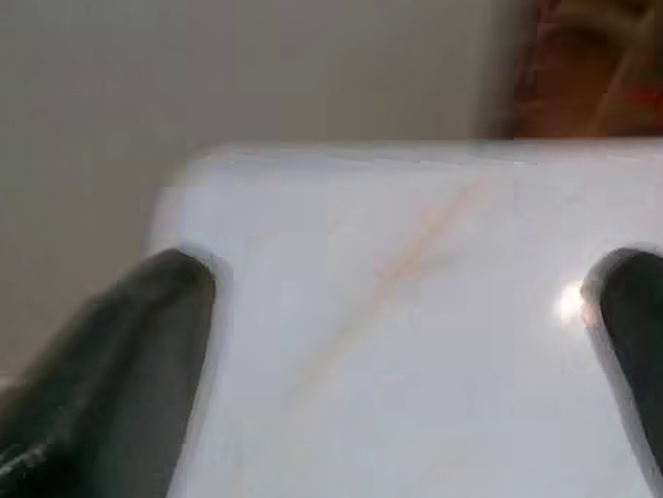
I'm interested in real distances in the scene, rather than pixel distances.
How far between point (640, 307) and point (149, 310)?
0.230 ft

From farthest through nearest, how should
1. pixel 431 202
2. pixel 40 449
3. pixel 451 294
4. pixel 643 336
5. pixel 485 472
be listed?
pixel 431 202
pixel 451 294
pixel 485 472
pixel 643 336
pixel 40 449

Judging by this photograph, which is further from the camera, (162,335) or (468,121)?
(468,121)

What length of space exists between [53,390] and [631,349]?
0.079 metres

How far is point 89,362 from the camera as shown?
0.067 m

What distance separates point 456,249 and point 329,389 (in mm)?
116

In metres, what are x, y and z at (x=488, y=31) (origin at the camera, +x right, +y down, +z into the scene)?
(0.219, -0.305, 0.813)

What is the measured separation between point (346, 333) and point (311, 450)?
6.0cm

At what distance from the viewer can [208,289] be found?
0.101 metres

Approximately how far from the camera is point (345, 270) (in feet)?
0.954

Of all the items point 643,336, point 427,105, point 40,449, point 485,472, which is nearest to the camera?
point 40,449

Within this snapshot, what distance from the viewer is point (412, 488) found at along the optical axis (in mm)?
196

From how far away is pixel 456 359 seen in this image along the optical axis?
244 mm

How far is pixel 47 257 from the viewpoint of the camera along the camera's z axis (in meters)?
0.889

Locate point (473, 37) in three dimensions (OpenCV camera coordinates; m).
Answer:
(0.199, -0.297, 0.815)

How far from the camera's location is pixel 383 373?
0.781 ft

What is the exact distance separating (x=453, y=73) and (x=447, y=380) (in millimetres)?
684

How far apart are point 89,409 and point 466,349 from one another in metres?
0.205

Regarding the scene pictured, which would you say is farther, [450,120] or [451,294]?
[450,120]

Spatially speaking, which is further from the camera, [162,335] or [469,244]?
[469,244]

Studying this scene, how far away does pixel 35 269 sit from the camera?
35.22 inches

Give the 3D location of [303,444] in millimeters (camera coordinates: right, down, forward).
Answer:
(-10, 68, 209)

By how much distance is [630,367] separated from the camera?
8.9cm
